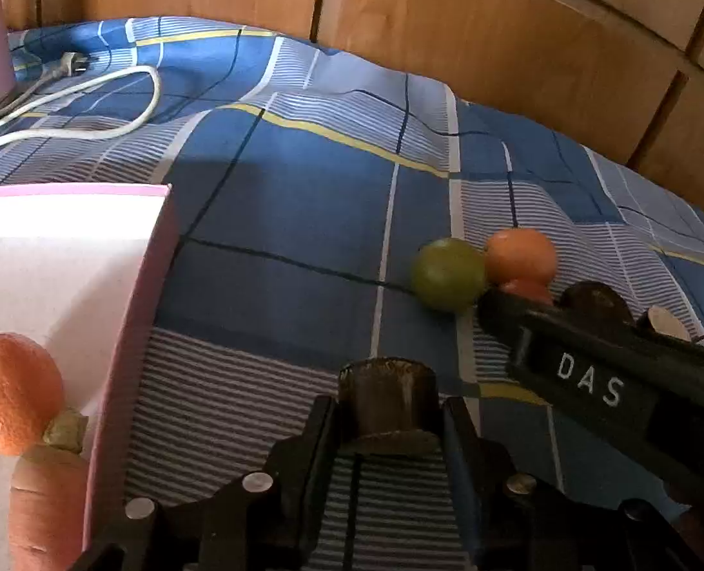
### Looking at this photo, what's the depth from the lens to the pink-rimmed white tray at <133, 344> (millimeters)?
113

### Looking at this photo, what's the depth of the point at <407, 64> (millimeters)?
345

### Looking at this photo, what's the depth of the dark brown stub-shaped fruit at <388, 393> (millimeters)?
110

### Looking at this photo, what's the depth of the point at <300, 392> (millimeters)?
134

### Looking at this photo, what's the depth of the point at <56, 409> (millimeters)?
90

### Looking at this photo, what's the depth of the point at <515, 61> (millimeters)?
324

